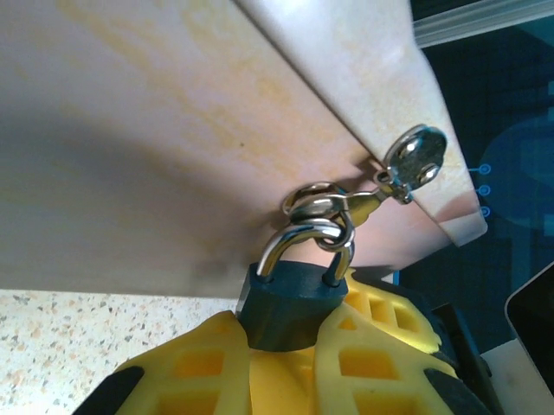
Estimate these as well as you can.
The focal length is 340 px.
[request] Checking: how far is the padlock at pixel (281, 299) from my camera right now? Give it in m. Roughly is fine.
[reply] 0.08 metres
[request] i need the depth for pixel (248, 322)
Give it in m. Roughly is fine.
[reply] 0.08 metres
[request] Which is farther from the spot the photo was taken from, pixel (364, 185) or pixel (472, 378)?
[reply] Pixel (472, 378)
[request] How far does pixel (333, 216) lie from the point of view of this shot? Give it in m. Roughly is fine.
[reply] 0.08 metres
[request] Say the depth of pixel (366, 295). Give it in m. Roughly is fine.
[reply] 0.12 metres
